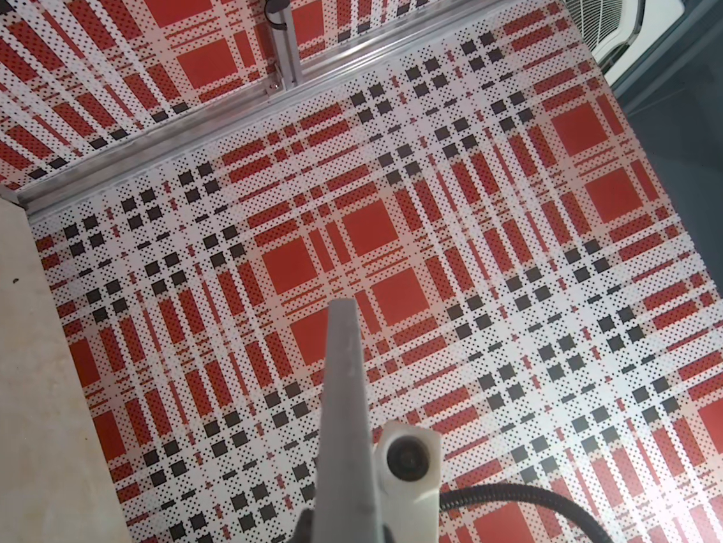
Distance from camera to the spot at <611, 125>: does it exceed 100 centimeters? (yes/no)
no
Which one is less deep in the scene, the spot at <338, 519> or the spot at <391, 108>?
the spot at <338, 519>
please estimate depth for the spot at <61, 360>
approximately 55.6 centimeters
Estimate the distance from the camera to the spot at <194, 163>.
approximately 71.2 centimeters
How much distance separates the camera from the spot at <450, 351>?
approximately 66.4 centimeters
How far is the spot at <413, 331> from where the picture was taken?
approximately 66.9 centimeters
